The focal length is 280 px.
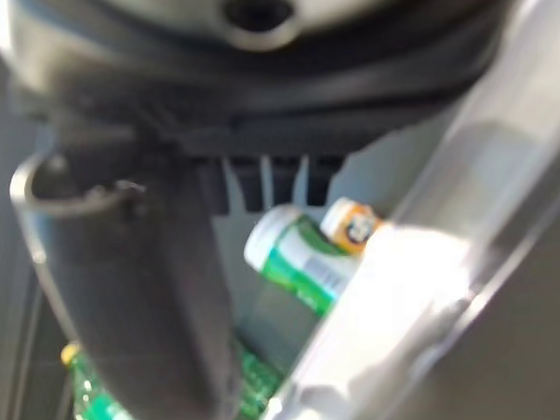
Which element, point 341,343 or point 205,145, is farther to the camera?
point 341,343

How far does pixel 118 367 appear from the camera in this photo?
0.216 ft

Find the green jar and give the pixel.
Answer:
[300,256]

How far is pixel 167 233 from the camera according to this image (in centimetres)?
6.1

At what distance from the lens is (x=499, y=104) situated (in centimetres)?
9.0

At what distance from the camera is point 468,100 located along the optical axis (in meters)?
0.10

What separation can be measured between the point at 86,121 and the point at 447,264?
4.26 inches

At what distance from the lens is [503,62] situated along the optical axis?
0.09 meters

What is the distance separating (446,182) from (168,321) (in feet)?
0.32

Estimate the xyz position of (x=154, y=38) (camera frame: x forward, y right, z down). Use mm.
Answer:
(46, -20, -27)

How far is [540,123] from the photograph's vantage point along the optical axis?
81mm

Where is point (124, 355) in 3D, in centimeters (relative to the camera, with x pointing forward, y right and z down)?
(6.5, -3.6, 3.4)

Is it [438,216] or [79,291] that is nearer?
[79,291]

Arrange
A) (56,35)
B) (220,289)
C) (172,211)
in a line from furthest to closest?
(220,289) → (172,211) → (56,35)

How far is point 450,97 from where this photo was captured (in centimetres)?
5.3

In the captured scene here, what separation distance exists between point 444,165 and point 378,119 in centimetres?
5.7

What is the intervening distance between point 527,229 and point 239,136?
172 millimetres

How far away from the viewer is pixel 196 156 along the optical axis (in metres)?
0.07
